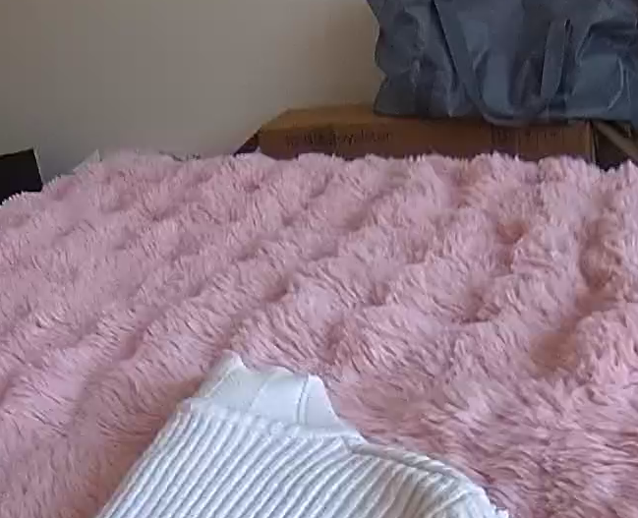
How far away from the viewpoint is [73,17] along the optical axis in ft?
6.001

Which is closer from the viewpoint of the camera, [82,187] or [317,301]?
[317,301]

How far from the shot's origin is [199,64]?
5.750 feet

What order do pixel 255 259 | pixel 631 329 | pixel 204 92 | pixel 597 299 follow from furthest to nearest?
pixel 204 92 → pixel 255 259 → pixel 597 299 → pixel 631 329

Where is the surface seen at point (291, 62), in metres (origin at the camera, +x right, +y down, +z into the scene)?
(-0.069, -0.462, 1.667)

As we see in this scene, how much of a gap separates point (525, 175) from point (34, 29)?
5.506 feet

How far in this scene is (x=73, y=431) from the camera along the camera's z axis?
380 millimetres

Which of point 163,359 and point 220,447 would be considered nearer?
point 220,447

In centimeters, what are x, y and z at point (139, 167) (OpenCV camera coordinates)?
(-20.0, -10.6, 79.7)

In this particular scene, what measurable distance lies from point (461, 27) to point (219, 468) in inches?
44.51

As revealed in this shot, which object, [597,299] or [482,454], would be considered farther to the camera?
[597,299]

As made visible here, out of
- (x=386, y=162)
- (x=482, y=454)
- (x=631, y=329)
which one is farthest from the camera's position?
(x=386, y=162)

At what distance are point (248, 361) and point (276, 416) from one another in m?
0.085

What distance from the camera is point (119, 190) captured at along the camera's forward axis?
2.477 ft

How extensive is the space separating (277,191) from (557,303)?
0.347 metres

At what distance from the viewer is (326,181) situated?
27.87 inches

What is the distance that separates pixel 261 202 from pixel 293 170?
7.8cm

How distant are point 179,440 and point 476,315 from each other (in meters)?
0.200

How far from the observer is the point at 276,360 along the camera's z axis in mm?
393

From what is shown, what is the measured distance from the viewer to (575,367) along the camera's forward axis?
1.071 ft

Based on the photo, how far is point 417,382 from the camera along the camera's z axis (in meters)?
0.356

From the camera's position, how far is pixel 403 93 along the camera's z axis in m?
1.362

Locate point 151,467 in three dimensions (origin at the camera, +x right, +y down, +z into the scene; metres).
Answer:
(-0.070, 0.083, 0.284)
